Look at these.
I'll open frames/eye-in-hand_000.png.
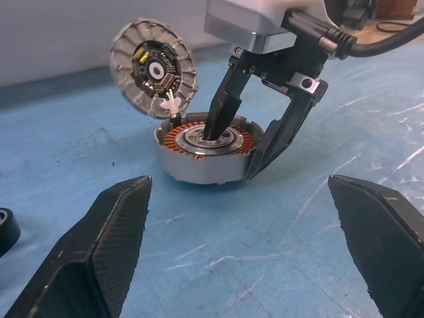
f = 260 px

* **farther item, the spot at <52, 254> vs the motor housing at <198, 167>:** motor housing at <198, 167>
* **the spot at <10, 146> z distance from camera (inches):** 12
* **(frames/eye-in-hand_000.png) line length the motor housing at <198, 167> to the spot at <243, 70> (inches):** 3
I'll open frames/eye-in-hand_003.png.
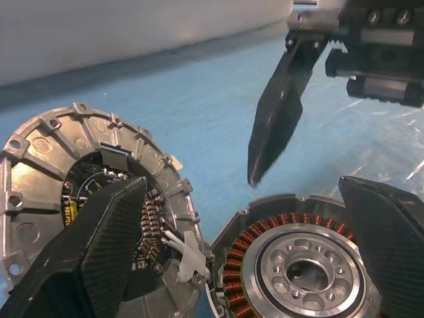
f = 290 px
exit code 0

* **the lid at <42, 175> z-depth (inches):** 4
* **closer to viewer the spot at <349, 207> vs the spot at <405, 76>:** spot at <349, 207>
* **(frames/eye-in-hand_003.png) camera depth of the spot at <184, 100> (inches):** 16
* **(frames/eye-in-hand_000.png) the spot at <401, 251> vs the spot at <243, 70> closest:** spot at <401, 251>
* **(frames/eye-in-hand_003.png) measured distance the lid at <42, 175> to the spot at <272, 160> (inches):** 4
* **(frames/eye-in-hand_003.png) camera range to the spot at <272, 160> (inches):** 5
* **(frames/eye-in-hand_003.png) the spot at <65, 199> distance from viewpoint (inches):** 4
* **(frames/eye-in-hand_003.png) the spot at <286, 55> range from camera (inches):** 5
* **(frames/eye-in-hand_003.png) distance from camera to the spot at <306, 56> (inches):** 6
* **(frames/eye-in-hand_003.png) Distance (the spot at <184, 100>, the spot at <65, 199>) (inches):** 13
